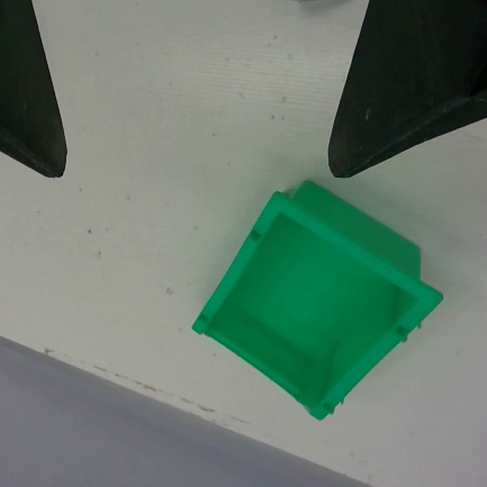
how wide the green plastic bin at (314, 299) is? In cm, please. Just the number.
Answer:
12.1
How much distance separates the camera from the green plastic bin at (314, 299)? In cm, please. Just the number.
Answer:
39.1
